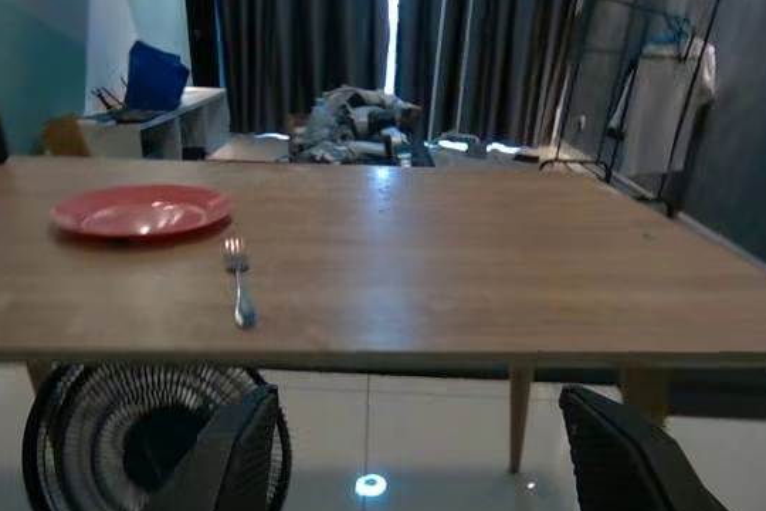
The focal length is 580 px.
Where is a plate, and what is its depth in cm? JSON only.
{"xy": [141, 212], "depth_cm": 79.2}
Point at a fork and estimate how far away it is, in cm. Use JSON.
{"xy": [237, 270], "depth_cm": 62.4}
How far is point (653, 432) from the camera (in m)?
0.09
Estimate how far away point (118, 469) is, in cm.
74.6
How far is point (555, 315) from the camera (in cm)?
55.6
